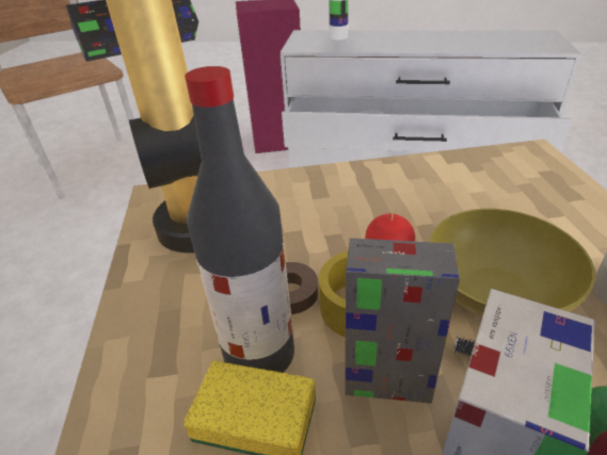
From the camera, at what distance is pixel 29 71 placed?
1.936 m

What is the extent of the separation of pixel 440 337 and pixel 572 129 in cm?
235.1

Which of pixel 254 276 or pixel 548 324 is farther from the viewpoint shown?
pixel 254 276

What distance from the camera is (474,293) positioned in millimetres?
529

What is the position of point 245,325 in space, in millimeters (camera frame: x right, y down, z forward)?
(-51, 87, 401)

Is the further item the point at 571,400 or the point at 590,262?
the point at 590,262

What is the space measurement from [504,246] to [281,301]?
1.060 ft

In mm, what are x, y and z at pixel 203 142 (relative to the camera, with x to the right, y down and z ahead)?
(-70, -60, 319)

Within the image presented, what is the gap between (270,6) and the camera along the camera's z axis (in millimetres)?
1884

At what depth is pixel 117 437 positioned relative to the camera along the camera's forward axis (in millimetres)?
421

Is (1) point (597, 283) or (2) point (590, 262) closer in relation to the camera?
(2) point (590, 262)

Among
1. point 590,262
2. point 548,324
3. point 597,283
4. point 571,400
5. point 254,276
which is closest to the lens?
point 571,400

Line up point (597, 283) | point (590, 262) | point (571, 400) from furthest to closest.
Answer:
point (597, 283), point (590, 262), point (571, 400)

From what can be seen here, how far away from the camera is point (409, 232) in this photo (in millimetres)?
554

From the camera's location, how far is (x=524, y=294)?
0.524 metres

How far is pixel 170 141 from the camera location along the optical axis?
0.537 metres

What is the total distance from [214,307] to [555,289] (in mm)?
385

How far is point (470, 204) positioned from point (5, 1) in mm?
2086

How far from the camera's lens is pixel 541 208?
0.658m

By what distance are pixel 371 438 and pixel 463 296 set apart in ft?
0.548

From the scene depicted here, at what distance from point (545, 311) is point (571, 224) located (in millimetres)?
396

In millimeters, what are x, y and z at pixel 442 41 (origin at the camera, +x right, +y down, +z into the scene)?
(428, -576, 1381)

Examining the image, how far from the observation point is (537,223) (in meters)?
0.548
